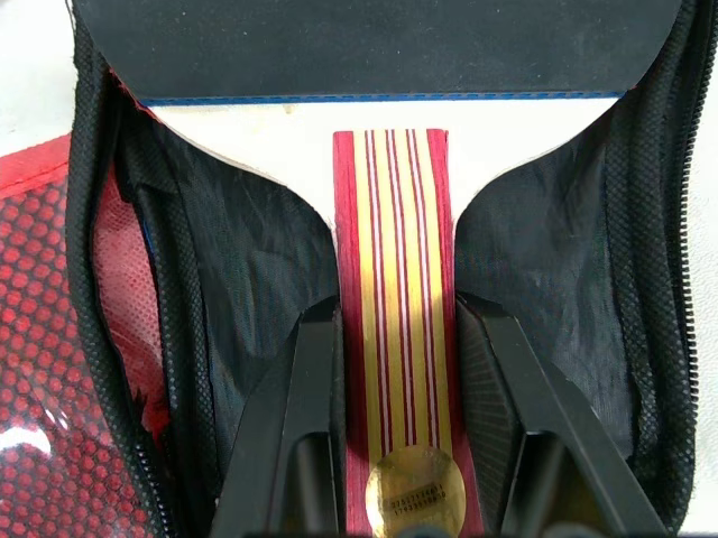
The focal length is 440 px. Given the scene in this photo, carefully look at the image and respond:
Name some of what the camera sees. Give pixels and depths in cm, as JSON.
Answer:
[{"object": "paddle", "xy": [393, 336], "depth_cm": 8.6}]

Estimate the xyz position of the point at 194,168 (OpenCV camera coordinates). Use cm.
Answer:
(-4.2, -2.7, 11.8)

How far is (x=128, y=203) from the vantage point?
11.4 centimetres

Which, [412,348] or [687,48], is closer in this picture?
[412,348]

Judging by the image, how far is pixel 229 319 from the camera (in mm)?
114

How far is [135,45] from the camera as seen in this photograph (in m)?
0.10

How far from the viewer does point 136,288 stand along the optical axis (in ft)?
0.36

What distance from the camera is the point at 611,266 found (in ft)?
0.39

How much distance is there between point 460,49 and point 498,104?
15 mm

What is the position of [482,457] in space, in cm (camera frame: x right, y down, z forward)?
(2.2, 3.2, 7.5)

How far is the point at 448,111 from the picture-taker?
0.332 feet

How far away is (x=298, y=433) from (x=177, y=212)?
0.252ft

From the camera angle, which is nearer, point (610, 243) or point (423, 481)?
point (423, 481)

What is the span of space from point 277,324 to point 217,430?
30mm

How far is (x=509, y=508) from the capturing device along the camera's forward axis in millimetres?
67

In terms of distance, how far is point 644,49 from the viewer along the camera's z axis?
10.3 centimetres

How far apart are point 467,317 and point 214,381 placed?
0.07 metres
